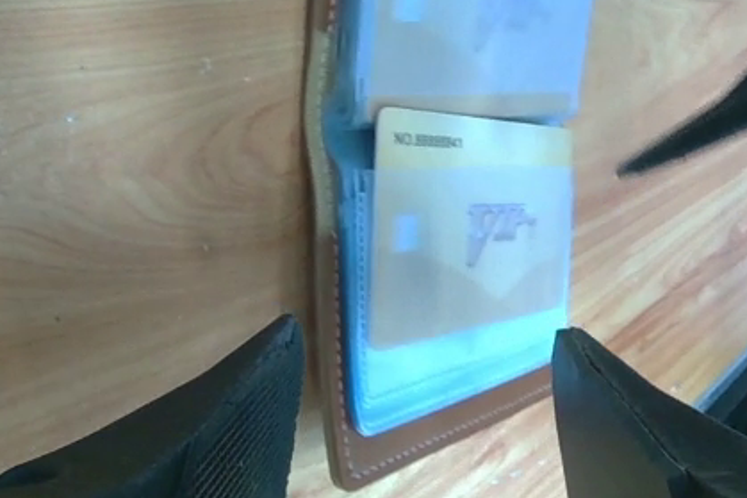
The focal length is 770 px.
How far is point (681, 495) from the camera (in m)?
0.073
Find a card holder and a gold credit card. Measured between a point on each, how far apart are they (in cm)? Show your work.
Card holder: pixel (375, 443), depth ≈ 17.7 cm
Gold credit card: pixel (469, 241), depth ≈ 19.3 cm
Offset across the image ≈ 5.2 cm
Depth offset = 19.3 − 17.7 = 1.6 cm
Straight-line distance = √(offset across the image² + depth offset²) = √(5.2² + 1.6²) = 5.4 cm
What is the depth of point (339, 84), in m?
0.161
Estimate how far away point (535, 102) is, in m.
0.210
